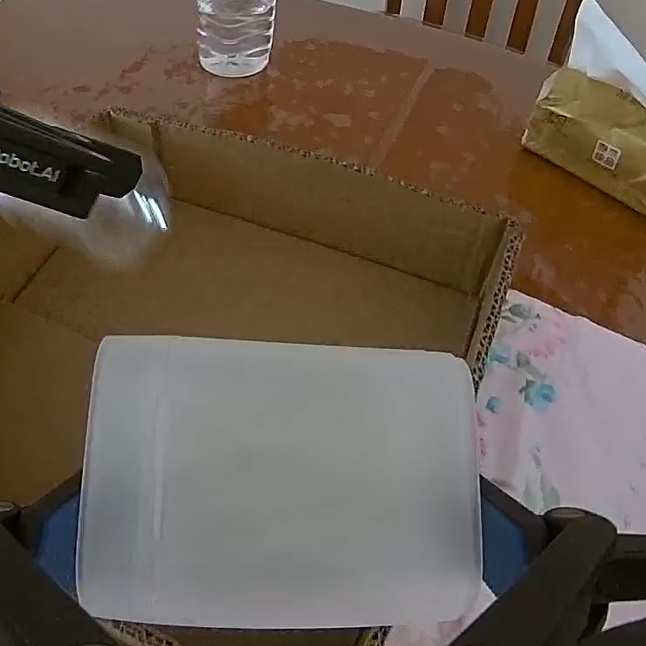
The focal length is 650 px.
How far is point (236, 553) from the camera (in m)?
0.111
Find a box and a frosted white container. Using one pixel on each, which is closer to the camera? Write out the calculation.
Box: at (290, 219), depth ≈ 37.0 cm
Frosted white container: at (281, 478), depth ≈ 11.6 cm
Compare the depths: 11.6 < 37.0
Closer to the camera: frosted white container
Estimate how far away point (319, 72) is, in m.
0.510
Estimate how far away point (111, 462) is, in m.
0.115
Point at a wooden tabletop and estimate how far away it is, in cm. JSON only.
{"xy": [100, 21], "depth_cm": 56.7}
